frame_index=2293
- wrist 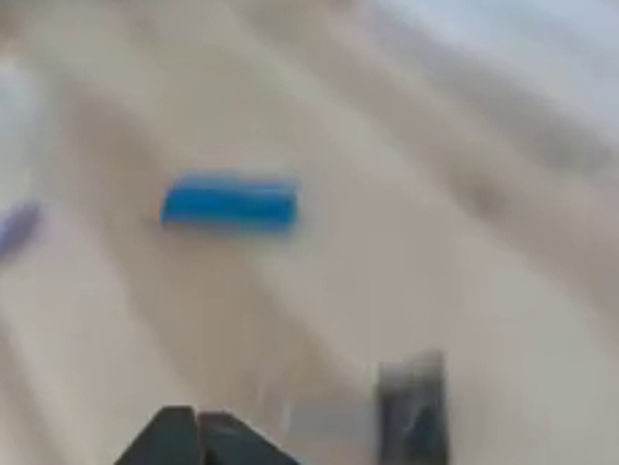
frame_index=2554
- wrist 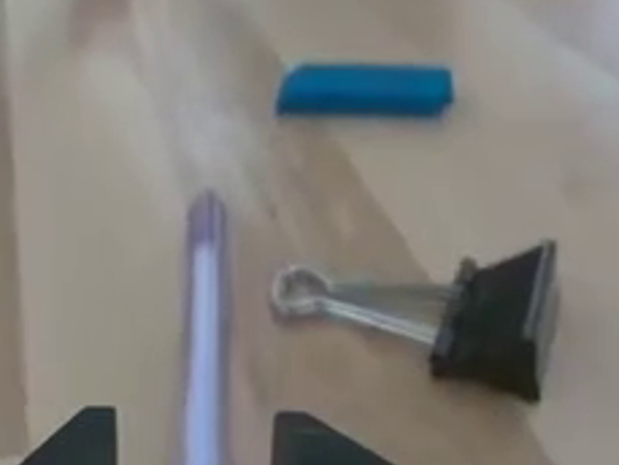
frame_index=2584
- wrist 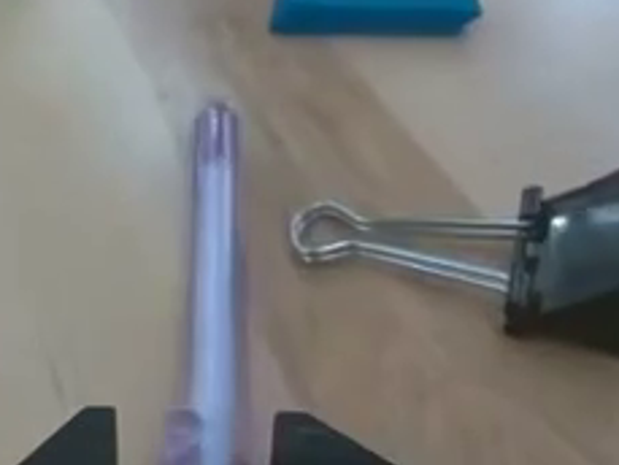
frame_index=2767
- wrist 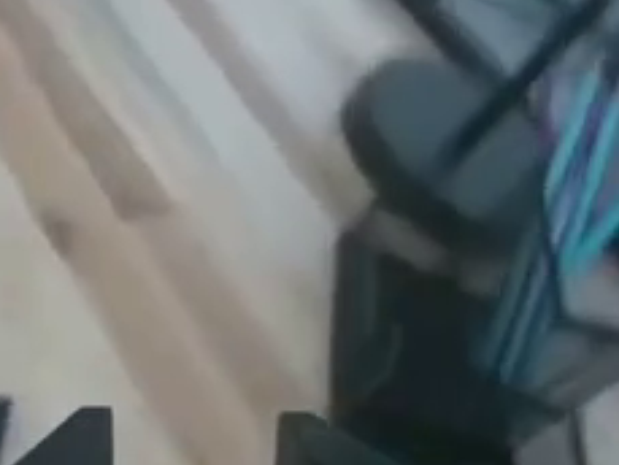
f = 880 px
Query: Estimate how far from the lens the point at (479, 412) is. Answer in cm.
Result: 44.1 centimetres
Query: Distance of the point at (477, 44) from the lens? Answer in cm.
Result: 70.7 centimetres
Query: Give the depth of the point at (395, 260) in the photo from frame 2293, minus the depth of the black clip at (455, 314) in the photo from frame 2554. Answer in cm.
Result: 14.0 centimetres
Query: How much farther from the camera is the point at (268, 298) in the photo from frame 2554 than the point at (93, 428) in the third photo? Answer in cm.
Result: 10.1 centimetres
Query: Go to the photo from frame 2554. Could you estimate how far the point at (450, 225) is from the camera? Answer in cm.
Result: 21.9 centimetres
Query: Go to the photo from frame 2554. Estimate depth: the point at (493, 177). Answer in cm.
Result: 23.9 centimetres
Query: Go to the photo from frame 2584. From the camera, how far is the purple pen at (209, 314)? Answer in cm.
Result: 14.3 centimetres
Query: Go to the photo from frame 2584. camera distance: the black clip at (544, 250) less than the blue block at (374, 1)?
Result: Yes
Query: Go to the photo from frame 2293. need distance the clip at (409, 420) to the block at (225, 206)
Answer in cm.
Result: 11.5 centimetres
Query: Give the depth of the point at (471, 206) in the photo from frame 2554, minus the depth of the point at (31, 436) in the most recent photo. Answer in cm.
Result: -10.4 centimetres
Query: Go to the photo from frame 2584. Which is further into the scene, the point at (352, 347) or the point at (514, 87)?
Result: The point at (514, 87)
